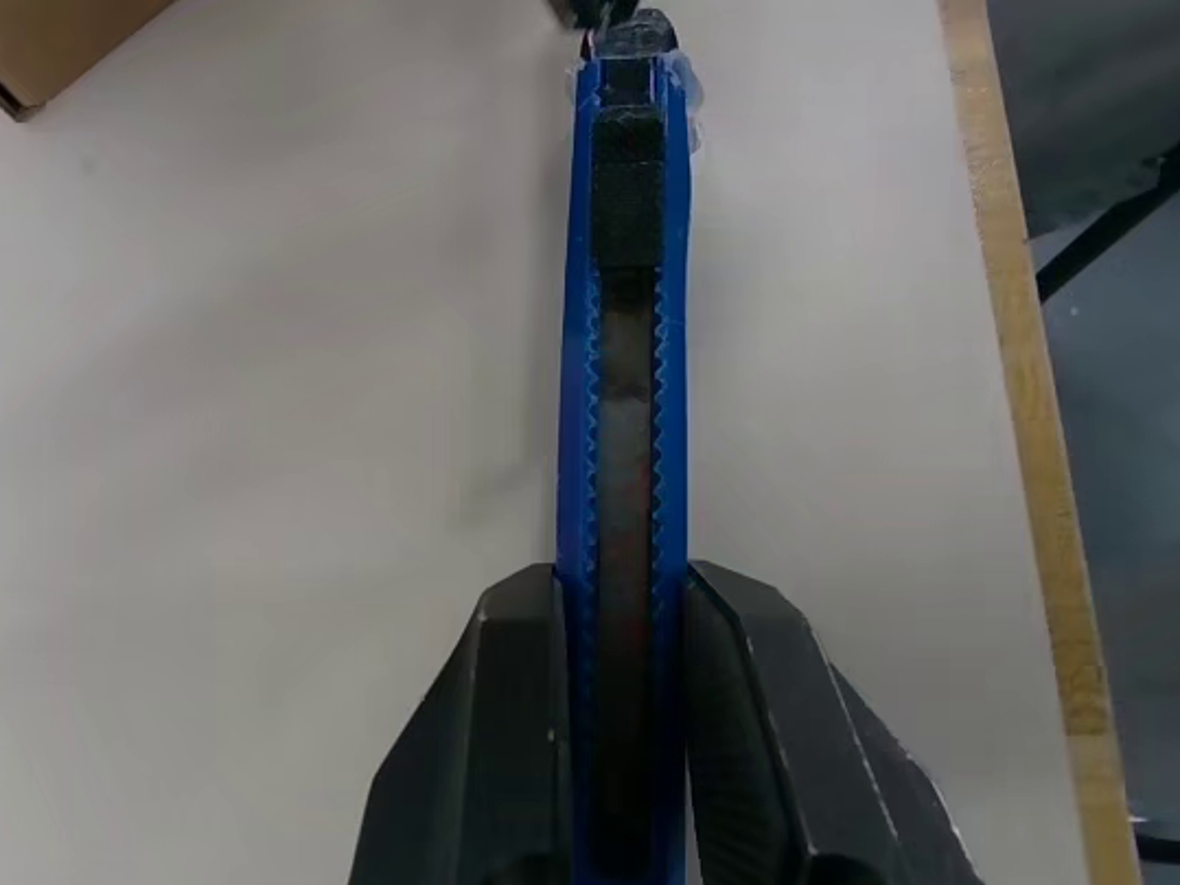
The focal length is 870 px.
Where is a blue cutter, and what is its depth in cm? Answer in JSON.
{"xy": [625, 504], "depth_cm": 9.5}
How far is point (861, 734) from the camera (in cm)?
6.7
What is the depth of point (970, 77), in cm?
12.6
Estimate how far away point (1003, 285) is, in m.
0.115
